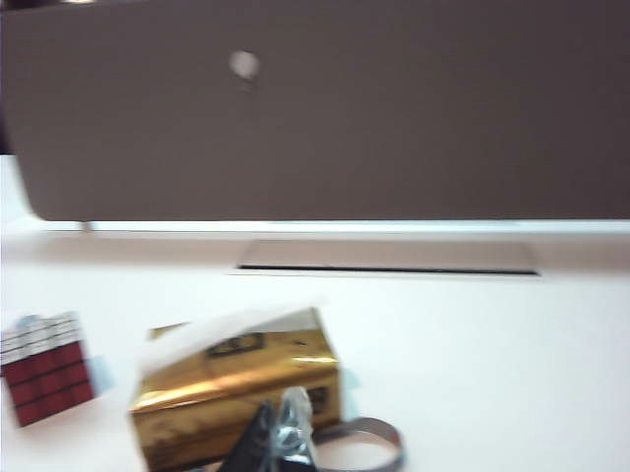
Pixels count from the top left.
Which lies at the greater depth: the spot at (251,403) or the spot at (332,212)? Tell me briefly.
I'd go with the spot at (332,212).
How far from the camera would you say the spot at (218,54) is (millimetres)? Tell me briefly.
The spot at (218,54) sits about 605 mm away.
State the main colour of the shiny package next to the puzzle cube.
The shiny package is mainly gold.
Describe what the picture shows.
A gripper is close to a shiny gold package on a white table, with a red and white puzzle cube to the left, a curved strip beside the package and a large dark panel behind.
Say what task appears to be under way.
The gripper appears to be reaching for or handling the items on the table, though the exact task is not clear.
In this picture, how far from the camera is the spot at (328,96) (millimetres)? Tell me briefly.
It's about 602 mm away.
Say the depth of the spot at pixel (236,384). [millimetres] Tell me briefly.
Close to 288 mm.
